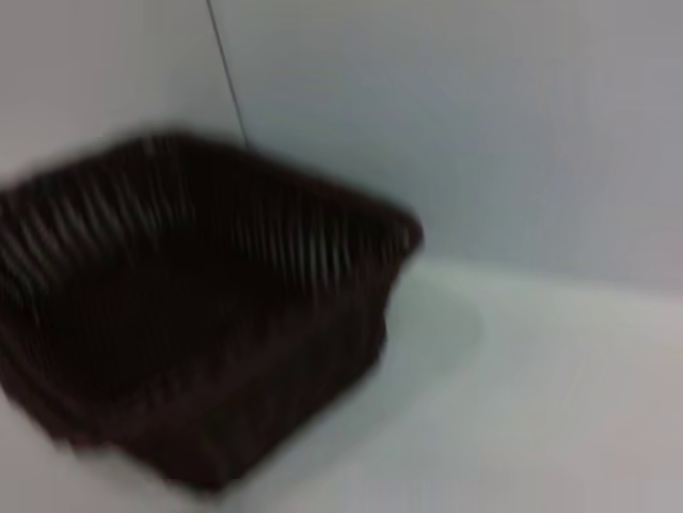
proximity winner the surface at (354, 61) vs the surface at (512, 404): The surface at (512, 404)
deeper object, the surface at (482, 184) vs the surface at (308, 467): The surface at (482, 184)
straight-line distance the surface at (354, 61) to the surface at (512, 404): 0.224 m
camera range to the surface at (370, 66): 0.398 m
